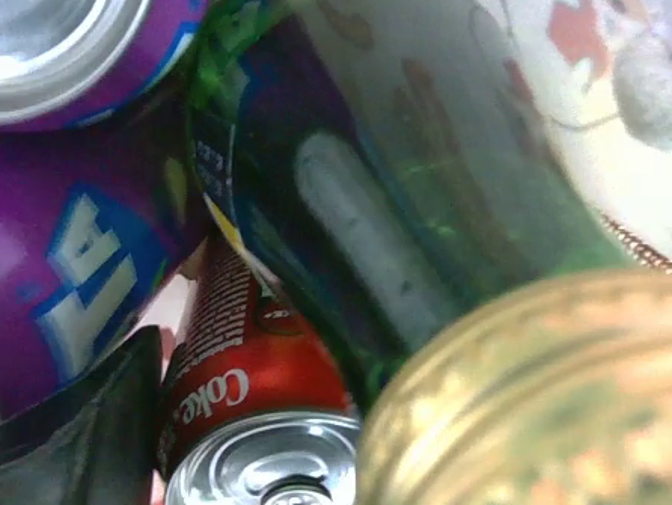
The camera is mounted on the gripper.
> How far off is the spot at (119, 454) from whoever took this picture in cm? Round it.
8
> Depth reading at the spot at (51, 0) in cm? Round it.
7
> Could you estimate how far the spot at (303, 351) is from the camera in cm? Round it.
9
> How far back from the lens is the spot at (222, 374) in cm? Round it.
9
